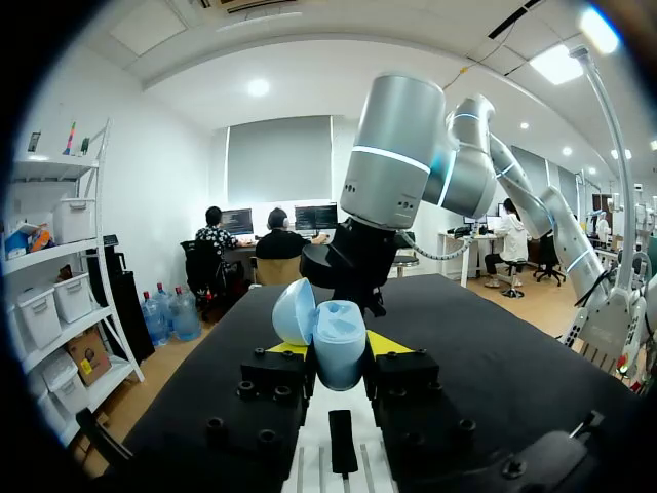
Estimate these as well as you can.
measured depth of the lid at 295,311: 0.10 m
the case at 339,348 camera depth: 0.09 m
shallower of pixel 504,296 and pixel 356,340: pixel 356,340
pixel 319,174/pixel 331,76 closer to camera: pixel 331,76
pixel 460,264 or pixel 363,91 farther away: pixel 460,264
